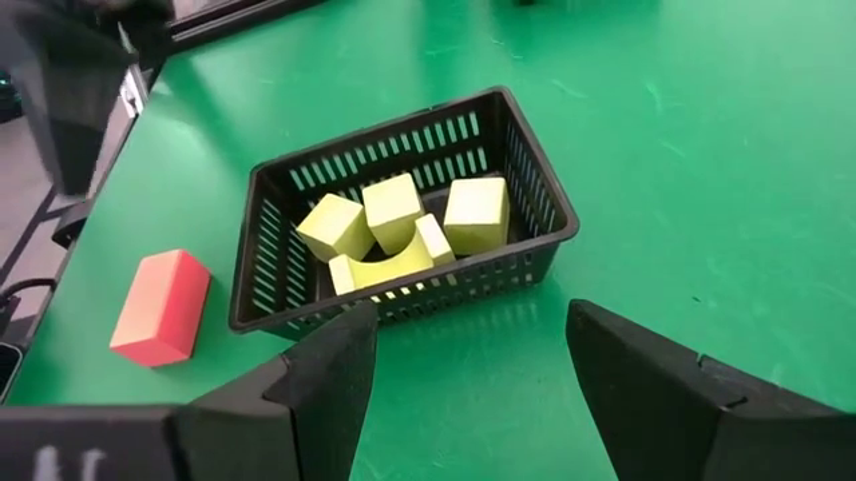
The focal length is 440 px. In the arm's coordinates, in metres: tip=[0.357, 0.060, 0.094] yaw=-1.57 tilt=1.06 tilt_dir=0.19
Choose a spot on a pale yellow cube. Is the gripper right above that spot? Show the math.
Pale yellow cube: pixel (335, 231)
Going straight down, the gripper lands at: (529, 425)
Gap right in the image ≈ -0.080 m
Gap up in the image ≈ 0.089 m
Image right, in the arm's axes = (cos(yaw), sin(yaw)) = (cos(-1.57), sin(-1.57)) = (0.001, -1.000)
Image up, in the arm's axes = (-sin(yaw), cos(yaw)) = (1.000, 0.001)
Move = gap right × image right + gap up × image up = -0.080 × (0.001, -1.000) + 0.089 × (1.000, 0.001) = (0.089, 0.080) m
Target = tip + move = (0.357, 0.060) + (0.089, 0.080) = (0.446, 0.140) m
Distance to move = √(0.089² + 0.080²) = 0.120 m
Lined up (within 0.02 m)? 0.120 ≥ 0.02, so no
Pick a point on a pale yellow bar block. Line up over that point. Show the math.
Pale yellow bar block: pixel (391, 198)
Going straight down, the gripper lands at: (529, 425)
Gap right in the image ≈ -0.052 m
Gap up in the image ≈ 0.109 m
Image right, in the arm's axes = (cos(yaw), sin(yaw)) = (cos(-1.57), sin(-1.57)) = (0.001, -1.000)
Image up, in the arm's axes = (-sin(yaw), cos(yaw)) = (1.000, 0.001)
Move = gap right × image right + gap up × image up = -0.052 × (0.001, -1.000) + 0.109 × (1.000, 0.001) = (0.109, 0.052) m
Target = tip + move = (0.357, 0.060) + (0.109, 0.052) = (0.466, 0.112) m
Distance to move = √(0.109² + 0.052²) = 0.121 m
Lined up before the move (within 0.02 m)? 0.121 ≥ 0.02, so no
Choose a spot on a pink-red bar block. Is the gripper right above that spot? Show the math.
Pink-red bar block: pixel (153, 340)
Going straight down, the gripper lands at: (529, 425)
Gap right in the image ≈ -0.183 m
Gap up in the image ≈ 0.046 m
Image right, in the arm's axes = (cos(yaw), sin(yaw)) = (cos(-1.57), sin(-1.57)) = (0.001, -1.000)
Image up, in the arm's axes = (-sin(yaw), cos(yaw)) = (1.000, 0.001)
Move = gap right × image right + gap up × image up = -0.183 × (0.001, -1.000) + 0.046 × (1.000, 0.001) = (0.046, 0.183) m
Target = tip + move = (0.357, 0.060) + (0.046, 0.183) = (0.403, 0.243) m
Distance to move = √(0.046² + 0.183²) = 0.189 m
Lined up (within 0.02 m)? 0.189 ≥ 0.02, so no
